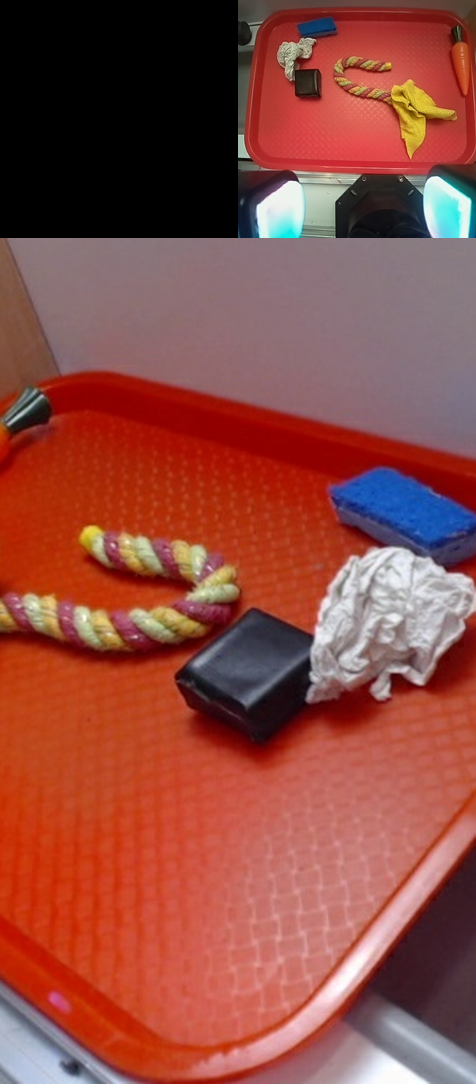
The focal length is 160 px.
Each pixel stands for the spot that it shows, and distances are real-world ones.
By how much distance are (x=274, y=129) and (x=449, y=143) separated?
33.9 cm

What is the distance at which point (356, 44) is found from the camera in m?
0.33

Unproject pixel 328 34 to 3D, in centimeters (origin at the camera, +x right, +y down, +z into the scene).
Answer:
(-5.9, -17.3, 33.4)

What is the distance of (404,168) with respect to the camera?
285mm

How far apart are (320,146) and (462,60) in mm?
318

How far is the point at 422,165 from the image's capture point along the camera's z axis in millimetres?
288

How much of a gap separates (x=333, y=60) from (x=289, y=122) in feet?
0.49

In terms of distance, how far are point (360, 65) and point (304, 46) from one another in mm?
118

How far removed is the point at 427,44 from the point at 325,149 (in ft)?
0.96

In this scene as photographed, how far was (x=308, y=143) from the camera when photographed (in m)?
0.31

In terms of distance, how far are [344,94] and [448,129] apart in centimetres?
21.1

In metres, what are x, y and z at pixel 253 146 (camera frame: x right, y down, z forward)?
(-0.199, 0.052, 0.304)

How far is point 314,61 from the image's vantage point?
327 millimetres

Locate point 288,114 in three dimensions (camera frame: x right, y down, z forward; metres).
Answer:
(-0.134, -0.009, 0.320)

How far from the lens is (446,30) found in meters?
0.33

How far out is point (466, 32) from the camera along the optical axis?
310 mm

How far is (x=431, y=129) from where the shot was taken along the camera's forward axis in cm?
30.7

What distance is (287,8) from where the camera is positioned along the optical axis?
1.082ft
